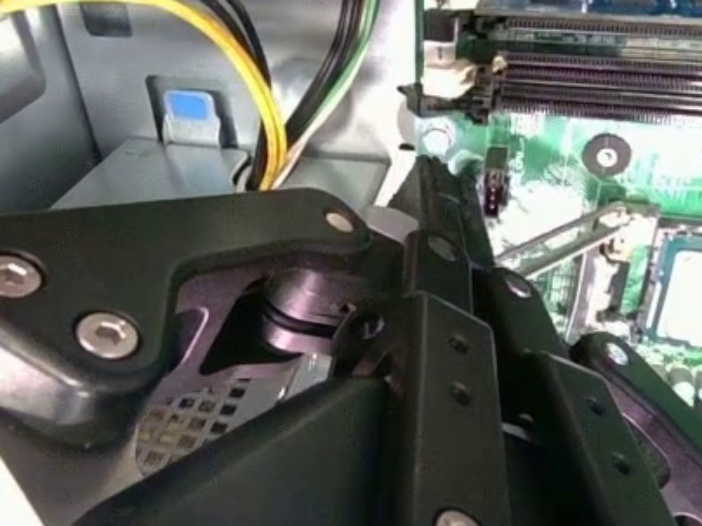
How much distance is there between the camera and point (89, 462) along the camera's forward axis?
7.0 cm

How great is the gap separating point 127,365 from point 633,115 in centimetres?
13.2

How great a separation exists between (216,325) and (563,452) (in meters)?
0.052

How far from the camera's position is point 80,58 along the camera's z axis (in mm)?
208

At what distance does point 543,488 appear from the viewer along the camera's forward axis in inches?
3.36

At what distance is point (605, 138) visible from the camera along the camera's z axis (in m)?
0.167

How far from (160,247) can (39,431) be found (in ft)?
0.089

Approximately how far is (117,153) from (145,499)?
16.8 centimetres

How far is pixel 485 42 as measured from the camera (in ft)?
0.523

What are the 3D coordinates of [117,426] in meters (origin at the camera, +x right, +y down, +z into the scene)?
(-0.024, 0.017, 0.071)

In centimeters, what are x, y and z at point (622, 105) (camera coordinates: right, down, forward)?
(6.4, -3.7, 15.7)

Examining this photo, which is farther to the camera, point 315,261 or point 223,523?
point 315,261

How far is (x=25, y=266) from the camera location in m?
0.075

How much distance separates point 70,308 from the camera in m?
0.073

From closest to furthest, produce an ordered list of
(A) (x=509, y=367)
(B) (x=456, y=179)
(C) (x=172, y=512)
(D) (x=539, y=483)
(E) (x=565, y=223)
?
1. (C) (x=172, y=512)
2. (D) (x=539, y=483)
3. (A) (x=509, y=367)
4. (B) (x=456, y=179)
5. (E) (x=565, y=223)

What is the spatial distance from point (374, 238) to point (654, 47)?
0.083m

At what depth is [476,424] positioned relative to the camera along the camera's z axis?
7.8 cm

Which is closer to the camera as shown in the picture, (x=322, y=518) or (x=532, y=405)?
(x=322, y=518)

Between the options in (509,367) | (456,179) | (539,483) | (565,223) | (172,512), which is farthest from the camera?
(565,223)

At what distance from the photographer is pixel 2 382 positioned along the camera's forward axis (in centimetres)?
6.8

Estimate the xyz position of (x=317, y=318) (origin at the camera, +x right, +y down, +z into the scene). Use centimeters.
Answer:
(-0.5, 0.9, 11.4)

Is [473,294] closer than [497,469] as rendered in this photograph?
No
